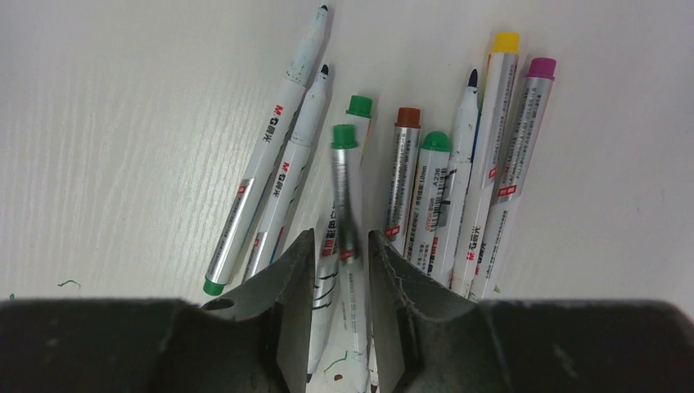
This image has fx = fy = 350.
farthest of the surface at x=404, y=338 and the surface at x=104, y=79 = the surface at x=104, y=79
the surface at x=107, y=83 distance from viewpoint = 148 mm
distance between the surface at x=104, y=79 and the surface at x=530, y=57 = 175 mm
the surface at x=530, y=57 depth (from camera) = 140 mm
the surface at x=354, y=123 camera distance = 140 mm
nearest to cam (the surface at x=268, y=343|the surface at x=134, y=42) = the surface at x=268, y=343
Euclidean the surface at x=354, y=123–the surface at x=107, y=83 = 106 mm
